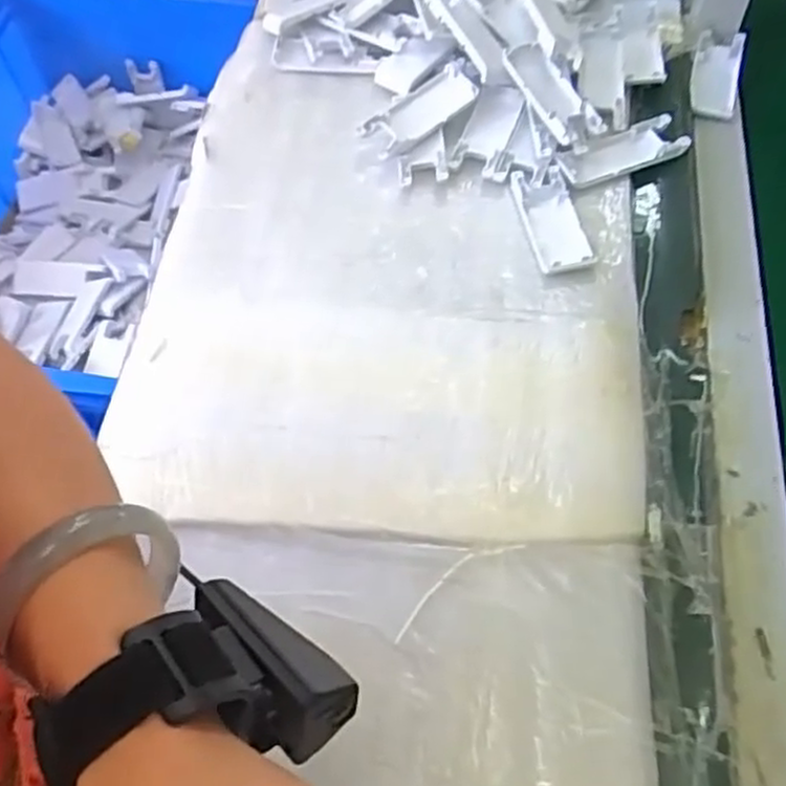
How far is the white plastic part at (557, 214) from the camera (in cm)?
59.8
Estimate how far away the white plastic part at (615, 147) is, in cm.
62.9
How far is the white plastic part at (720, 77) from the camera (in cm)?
68.4
